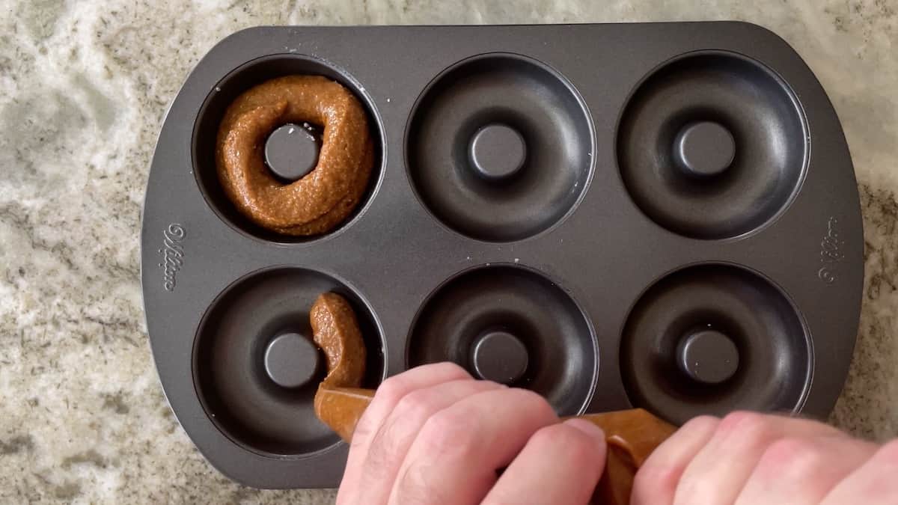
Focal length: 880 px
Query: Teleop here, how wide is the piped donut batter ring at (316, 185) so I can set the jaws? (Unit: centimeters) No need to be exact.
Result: 7 centimeters
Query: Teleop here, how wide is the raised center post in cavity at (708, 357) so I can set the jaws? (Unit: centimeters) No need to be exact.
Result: 3 centimeters
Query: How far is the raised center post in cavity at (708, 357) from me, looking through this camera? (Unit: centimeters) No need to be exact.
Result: 38 centimeters
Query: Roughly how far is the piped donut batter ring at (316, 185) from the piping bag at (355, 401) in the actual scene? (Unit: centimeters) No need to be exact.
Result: 9 centimeters
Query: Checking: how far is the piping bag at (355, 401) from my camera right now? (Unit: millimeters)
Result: 349 millimeters
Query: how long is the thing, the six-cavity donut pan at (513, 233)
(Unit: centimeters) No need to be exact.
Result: 31 centimeters
